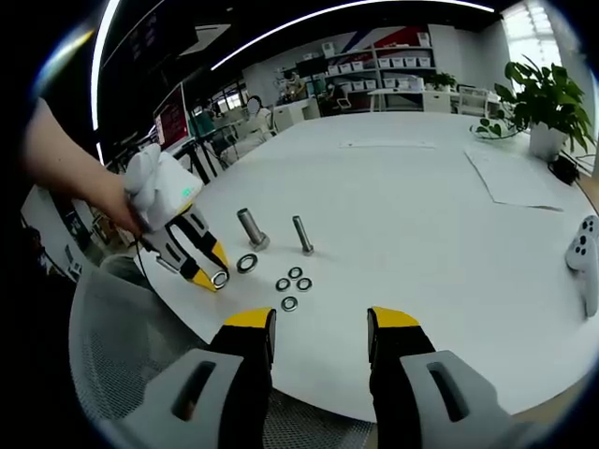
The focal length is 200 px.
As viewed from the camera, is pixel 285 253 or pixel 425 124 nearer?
pixel 285 253

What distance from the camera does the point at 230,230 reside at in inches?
14.40

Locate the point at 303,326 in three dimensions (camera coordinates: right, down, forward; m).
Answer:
(-0.009, 0.108, 0.185)

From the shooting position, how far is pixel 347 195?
35.1cm

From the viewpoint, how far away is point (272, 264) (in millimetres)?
268

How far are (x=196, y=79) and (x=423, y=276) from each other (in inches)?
236.48

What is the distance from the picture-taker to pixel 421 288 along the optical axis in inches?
7.12

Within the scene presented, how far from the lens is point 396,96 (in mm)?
3795

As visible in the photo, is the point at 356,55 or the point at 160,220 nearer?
the point at 160,220

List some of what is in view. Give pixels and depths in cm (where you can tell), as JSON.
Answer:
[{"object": "washer", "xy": [219, 278], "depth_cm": 27.1}, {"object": "potted plant", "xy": [543, 103]}, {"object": "white controller", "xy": [585, 253]}, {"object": "thick stud", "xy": [253, 227], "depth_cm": 28.2}]

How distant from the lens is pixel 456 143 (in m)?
0.433

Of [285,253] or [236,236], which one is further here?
[236,236]

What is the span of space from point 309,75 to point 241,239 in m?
4.150

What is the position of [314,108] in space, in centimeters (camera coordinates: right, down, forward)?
(3.2, -241.5, 369.2)

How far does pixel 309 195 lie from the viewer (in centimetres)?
38.5

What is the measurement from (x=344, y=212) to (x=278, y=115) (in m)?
3.648

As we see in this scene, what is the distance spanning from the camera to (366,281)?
0.210 metres

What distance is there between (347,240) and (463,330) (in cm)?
18.8
